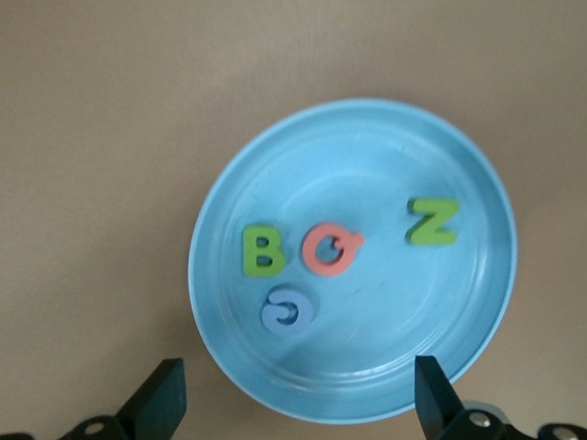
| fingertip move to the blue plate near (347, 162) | Right: 25 millimeters, up: 87 millimeters, forward: 82 millimeters |
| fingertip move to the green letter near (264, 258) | Left: 26 millimeters, up: 29 millimeters, forward: 78 millimeters |
